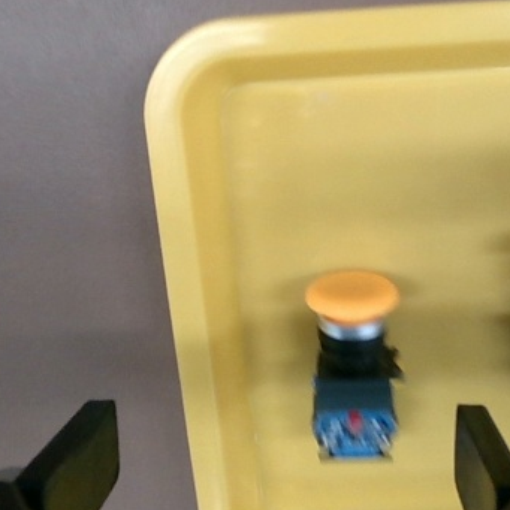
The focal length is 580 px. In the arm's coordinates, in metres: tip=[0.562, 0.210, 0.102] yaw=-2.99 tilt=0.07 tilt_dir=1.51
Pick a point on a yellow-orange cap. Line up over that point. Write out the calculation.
Yellow-orange cap: pixel (346, 296)
Spot straight below the gripper: (307, 311)
Error right in the image ≈ 0.017 m
Error up in the image ≈ 0.006 m
Image right, in the arm's axes = (cos(yaw), sin(yaw)) = (cos(-2.99), sin(-2.99)) = (-0.989, -0.151)
Image up, in the arm's axes = (-sin(yaw), cos(yaw)) = (0.151, -0.989)
Move = error right × image right + error up × image up = 0.017 × (-0.989, -0.151) + 0.006 × (0.151, -0.989) = (-0.016, -0.009) m
Target = tip + move = (0.562, 0.210) + (-0.016, -0.009) = (0.546, 0.201) m
Length of the move = √((-0.016)² + (-0.009)²) = 0.018 m
Lined up before the move (within 0.02 m)? 0.018 < 0.02, so yes
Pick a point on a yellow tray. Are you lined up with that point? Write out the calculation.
Yellow tray: pixel (406, 142)
Spot straight below the gripper: (307, 311)
Error right in the image ≈ 0.043 m
Error up in the image ≈ 0.070 m
Image right, in the arm's axes = (cos(yaw), sin(yaw)) = (cos(-2.99), sin(-2.99)) = (-0.989, -0.151)
Image up, in the arm's axes = (-sin(yaw), cos(yaw)) = (0.151, -0.989)
Move = error right × image right + error up × image up = 0.043 × (-0.989, -0.151) + 0.070 × (0.151, -0.989) = (-0.032, -0.076) m
Target = tip + move = (0.562, 0.210) + (-0.032, -0.076) = (0.530, 0.134) m
Length of the move = √((-0.032)² + (-0.076)²) = 0.082 m
Lined up (within 0.02 m)? 0.082 ≥ 0.02, so no
